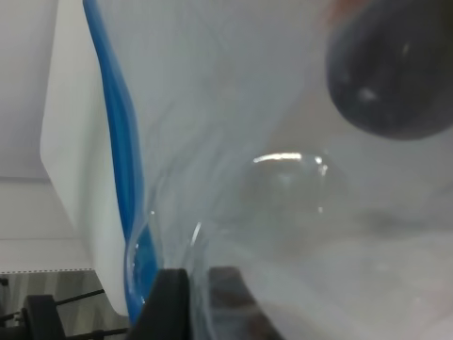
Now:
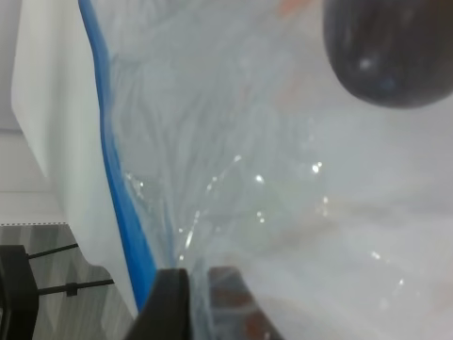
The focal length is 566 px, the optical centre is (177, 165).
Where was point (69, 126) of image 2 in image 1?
[96, 176]
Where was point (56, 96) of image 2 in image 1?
[83, 147]
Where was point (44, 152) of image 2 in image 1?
[72, 201]
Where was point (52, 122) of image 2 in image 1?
[79, 172]
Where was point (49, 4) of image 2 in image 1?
[76, 59]
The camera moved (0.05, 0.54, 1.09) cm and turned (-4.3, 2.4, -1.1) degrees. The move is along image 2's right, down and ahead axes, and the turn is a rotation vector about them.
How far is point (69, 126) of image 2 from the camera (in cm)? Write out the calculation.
Match in image 1: (96, 176)
Lens distortion: small
Without the rotation = (96, 176) rotated by (4.3, -2.4, 1.1) degrees = (72, 132)
Disparity in y = 132 - 126 = 6 px, too small to triangulate
Estimated depth ≈ 58.9 cm
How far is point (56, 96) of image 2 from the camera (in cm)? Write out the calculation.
Match in image 1: (83, 147)
Lens distortion: small
Without the rotation = (83, 147) rotated by (4.3, -2.4, 1.1) degrees = (59, 102)
Disparity in y = 102 - 96 = 6 px, too small to triangulate
Estimated depth ≈ 63.6 cm
